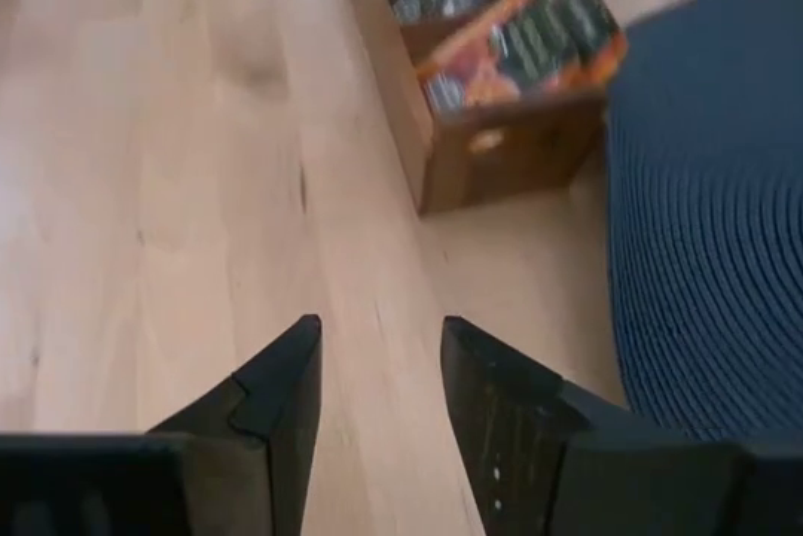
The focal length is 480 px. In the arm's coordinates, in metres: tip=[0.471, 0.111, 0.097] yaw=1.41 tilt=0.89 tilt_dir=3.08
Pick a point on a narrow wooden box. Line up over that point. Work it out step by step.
Narrow wooden box: at (540, 131)
Where the gripper would land: (397, 439)
Error right in the image: about 0.068 m
Error up in the image: about 0.113 m
Image right, in the arm's axes = (cos(yaw), sin(yaw)) = (cos(1.41), sin(1.41)) = (0.160, 0.987)
Image up, in the arm's axes = (-sin(yaw), cos(yaw)) = (-0.987, 0.160)
Move = error right * image right + error up * image up = 0.068 * (0.160, 0.987) + 0.113 * (-0.987, 0.160) = (-0.101, 0.085) m
Target = tip + move = (0.471, 0.111) + (-0.101, 0.085) = (0.370, 0.196) m
Distance to move = sqrt((-0.101)^2 + 0.085^2) = 0.132 m
Lined up to begin with (within 0.02 m)? 0.132 >= 0.02, so no
